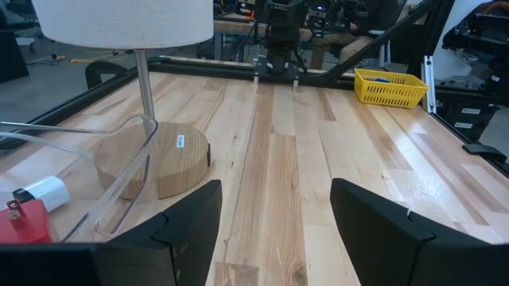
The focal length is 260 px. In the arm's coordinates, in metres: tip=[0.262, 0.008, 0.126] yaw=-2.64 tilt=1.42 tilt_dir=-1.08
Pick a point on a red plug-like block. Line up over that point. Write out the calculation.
Red plug-like block: at (27, 227)
Where the gripper would land: below the picture
Offset right in the picture ≈ -0.172 m
Offset up in the picture ≈ 0.048 m
Picture right, in the arm's axes = (cos(yaw), sin(yaw)) = (cos(-2.64), sin(-2.64)) = (-0.877, -0.481)
Picture up, in the arm's axes = (-sin(yaw), cos(yaw)) = (0.481, -0.877)
Move = offset right * picture right + offset up * picture up = -0.172 * (-0.877, -0.481) + 0.048 * (0.481, -0.877) = (0.174, 0.041) m
New position = tip + move = (0.262, 0.008) + (0.174, 0.041) = (0.436, 0.049) m
Distance to move = sqrt(0.174^2 + 0.041^2) = 0.179 m
Lined up already (within 0.02 m)? 0.179 >= 0.02, so no
